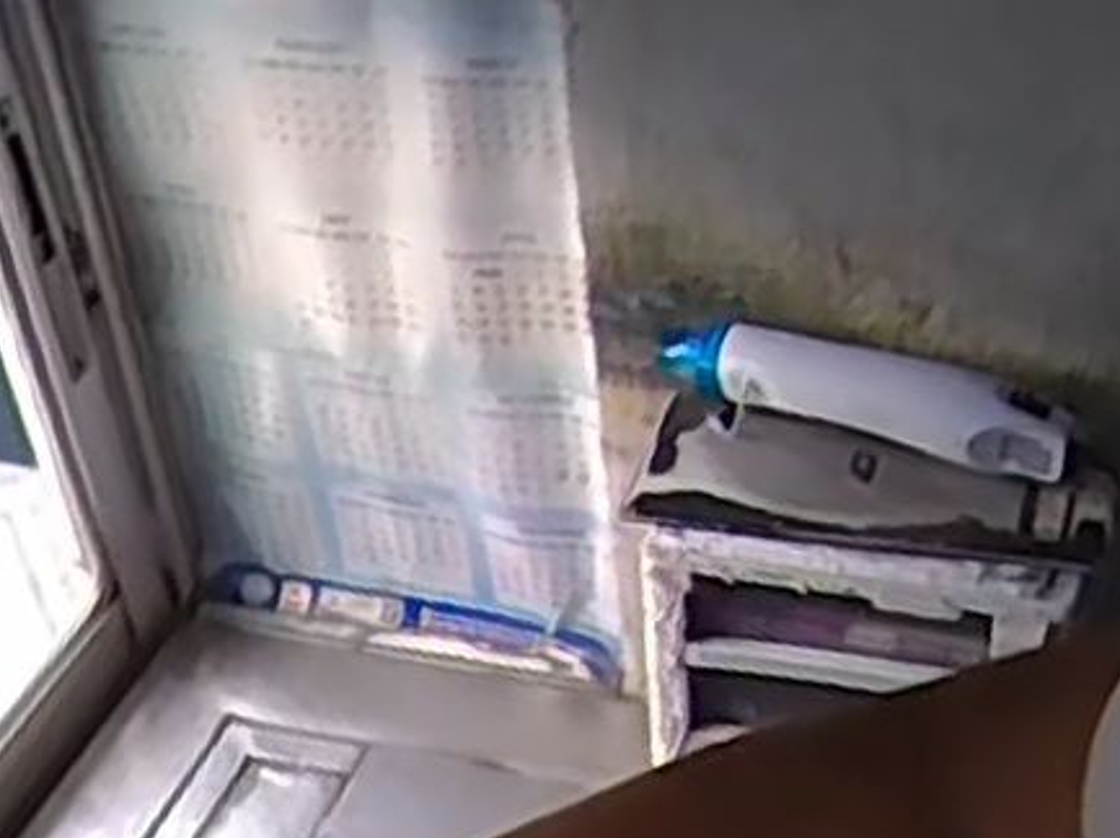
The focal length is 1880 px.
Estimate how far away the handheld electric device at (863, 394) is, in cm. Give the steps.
Endpoints: (664, 339), (1070, 444)
True size ~ 21.5 cm
Size in pixels = sqrt((1070 - 664)**2 + (444 - 339)**2) = 419 px
Distance from the camera = focal length * true size / size in pixels = 1880 * 21.5 / 419 = 96.5 cm
